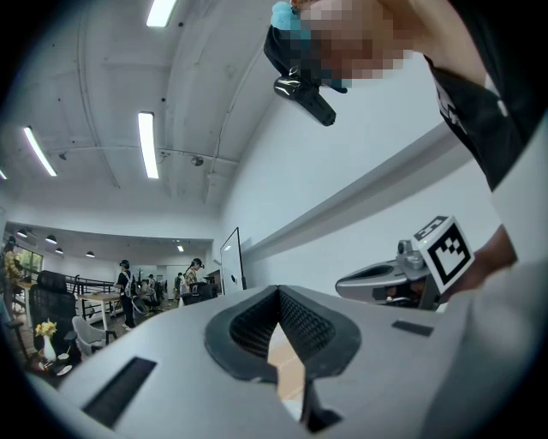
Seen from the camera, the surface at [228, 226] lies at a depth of 2.46 m.
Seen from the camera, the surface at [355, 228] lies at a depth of 0.70 m.
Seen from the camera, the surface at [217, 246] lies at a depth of 2.96 m.
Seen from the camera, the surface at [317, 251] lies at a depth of 0.93 m.
